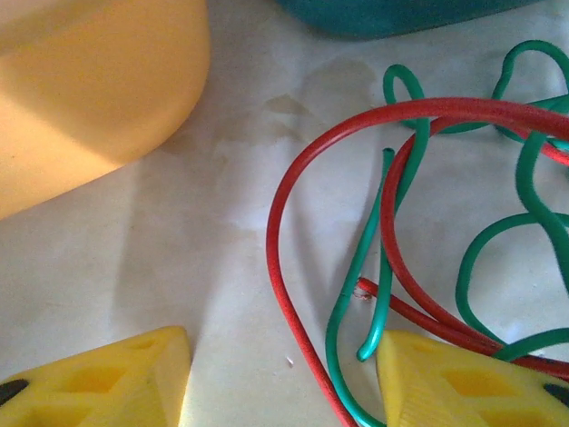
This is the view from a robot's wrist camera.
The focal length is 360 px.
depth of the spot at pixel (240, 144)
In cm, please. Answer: 11.5 cm, roughly.
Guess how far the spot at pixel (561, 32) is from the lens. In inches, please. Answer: The camera is 5.3 in from the spot at pixel (561, 32).
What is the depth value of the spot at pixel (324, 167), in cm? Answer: It's about 11.3 cm away.
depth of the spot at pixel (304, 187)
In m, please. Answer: 0.111 m.
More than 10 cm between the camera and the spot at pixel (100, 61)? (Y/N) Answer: N
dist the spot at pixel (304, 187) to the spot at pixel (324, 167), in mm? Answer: Just about 9 mm.
